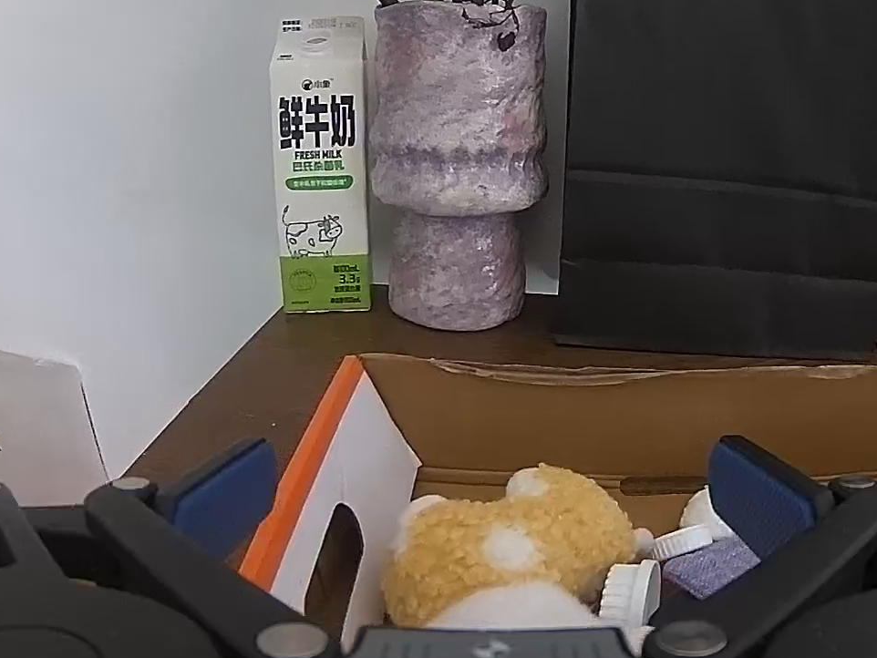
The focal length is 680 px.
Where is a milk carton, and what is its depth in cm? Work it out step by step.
Pixel: (319, 156)
Edge pixels: (316, 18), (323, 310)
Size in the image = √((323 − 316)² + (310 − 18)²) = 292 px
Physical size ≈ 23.3 cm
Depth = focal length × physical size / size in the image = 680 × 23.3 / 292 = 54.3 cm
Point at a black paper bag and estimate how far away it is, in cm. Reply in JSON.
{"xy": [739, 135], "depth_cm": 44.5}
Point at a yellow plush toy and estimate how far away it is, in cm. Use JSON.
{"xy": [557, 530], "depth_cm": 23.2}
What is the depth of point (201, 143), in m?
0.610
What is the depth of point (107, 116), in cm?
61.3
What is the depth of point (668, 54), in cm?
43.7
